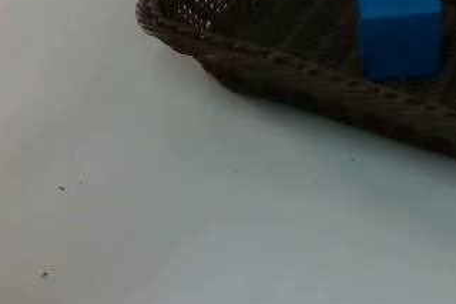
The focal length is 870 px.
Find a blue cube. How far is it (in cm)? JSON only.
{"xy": [401, 20], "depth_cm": 52.8}
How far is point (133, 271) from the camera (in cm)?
49.2
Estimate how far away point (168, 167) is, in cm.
54.5
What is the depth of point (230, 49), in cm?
52.1
